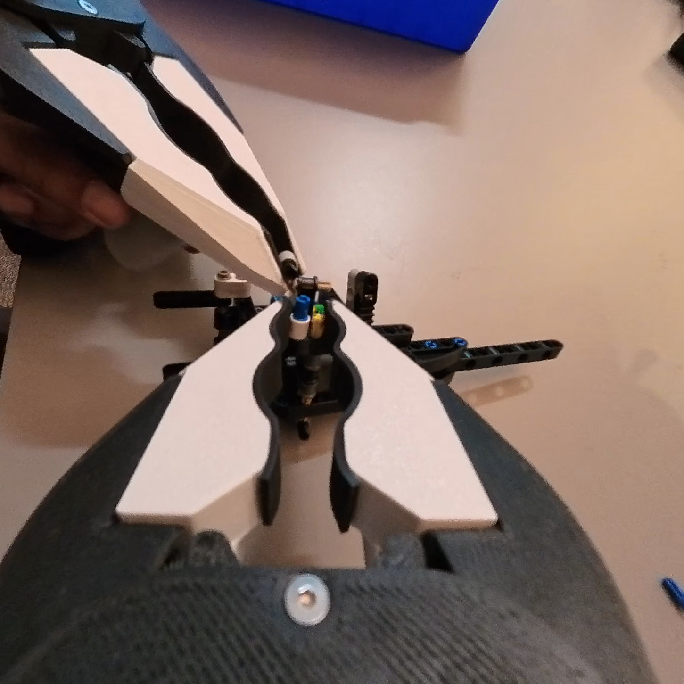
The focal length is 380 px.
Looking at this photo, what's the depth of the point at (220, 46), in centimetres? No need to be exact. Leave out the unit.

26

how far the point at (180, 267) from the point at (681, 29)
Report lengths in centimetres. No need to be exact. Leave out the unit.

48

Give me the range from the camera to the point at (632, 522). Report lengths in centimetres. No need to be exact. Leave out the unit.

21

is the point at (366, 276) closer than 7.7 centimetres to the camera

No

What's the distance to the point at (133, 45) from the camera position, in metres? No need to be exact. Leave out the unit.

0.13

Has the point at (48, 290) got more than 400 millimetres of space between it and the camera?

No

